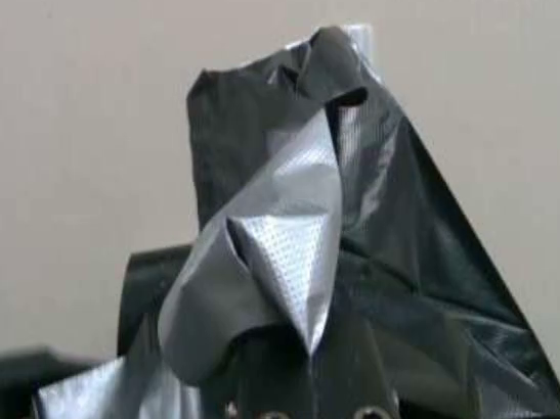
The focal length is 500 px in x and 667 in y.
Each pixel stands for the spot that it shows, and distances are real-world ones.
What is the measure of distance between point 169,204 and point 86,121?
0.317 ft

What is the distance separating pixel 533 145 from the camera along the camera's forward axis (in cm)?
33.6

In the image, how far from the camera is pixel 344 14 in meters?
0.381

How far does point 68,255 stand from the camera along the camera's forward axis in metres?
0.393

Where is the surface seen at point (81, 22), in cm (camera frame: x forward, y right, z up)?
(43.3, -17.3, 12.1)

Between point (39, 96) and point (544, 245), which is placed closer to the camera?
point (544, 245)

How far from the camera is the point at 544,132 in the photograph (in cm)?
33.6

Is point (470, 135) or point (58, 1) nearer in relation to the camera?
point (470, 135)

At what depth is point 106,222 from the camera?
39.1 cm

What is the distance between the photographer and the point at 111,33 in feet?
1.393

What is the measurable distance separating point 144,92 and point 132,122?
2.1 cm

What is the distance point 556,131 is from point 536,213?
0.043 meters

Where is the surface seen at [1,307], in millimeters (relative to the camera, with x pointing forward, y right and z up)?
(398, -231, -61)

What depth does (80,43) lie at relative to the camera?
16.89 inches

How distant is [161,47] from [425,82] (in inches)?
8.20

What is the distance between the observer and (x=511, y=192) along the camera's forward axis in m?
0.333

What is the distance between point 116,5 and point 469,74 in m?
0.287

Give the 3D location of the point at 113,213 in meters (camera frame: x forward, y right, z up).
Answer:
(0.392, -0.133, -0.003)

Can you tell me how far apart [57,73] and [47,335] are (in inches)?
6.67

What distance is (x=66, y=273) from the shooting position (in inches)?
15.40
